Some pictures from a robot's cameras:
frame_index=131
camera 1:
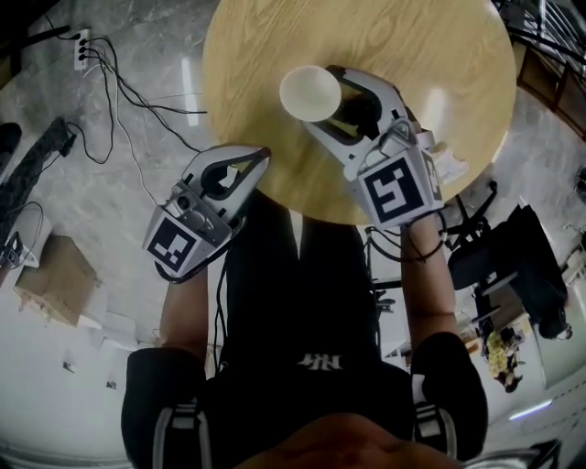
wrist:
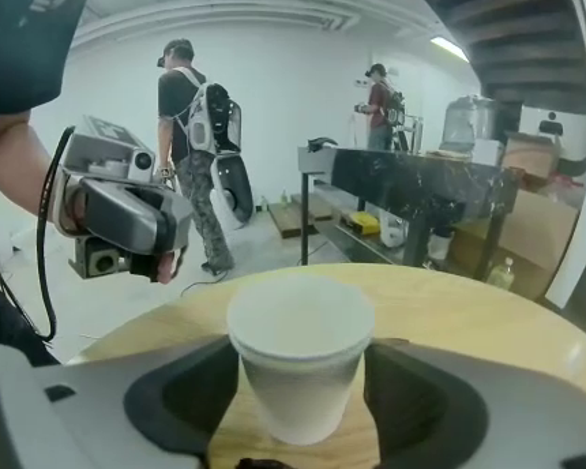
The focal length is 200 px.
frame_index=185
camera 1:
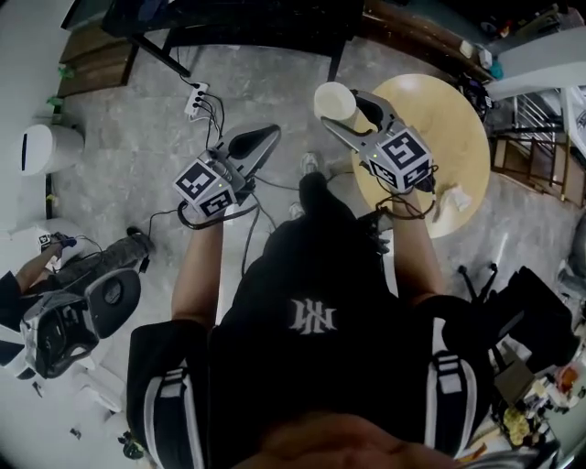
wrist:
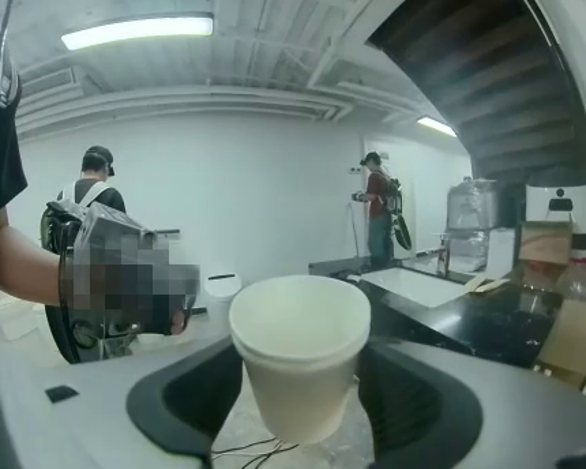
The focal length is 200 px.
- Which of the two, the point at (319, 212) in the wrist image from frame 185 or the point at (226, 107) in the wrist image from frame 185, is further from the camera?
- the point at (319, 212) in the wrist image from frame 185
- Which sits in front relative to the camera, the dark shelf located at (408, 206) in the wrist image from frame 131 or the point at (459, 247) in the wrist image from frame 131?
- the dark shelf located at (408, 206) in the wrist image from frame 131
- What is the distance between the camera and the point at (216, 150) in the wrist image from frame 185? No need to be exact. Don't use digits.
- two hundred thirty-two centimetres
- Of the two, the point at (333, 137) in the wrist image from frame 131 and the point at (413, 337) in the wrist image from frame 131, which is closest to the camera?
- the point at (413, 337) in the wrist image from frame 131
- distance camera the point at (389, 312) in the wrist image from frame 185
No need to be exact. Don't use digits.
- fifty-two centimetres
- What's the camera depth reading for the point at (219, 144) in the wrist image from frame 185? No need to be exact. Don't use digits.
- two hundred thirty-three centimetres
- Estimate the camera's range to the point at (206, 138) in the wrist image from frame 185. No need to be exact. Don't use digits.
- two hundred twenty-seven centimetres
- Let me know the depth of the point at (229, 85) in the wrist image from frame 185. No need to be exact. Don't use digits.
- two hundred eighteen centimetres
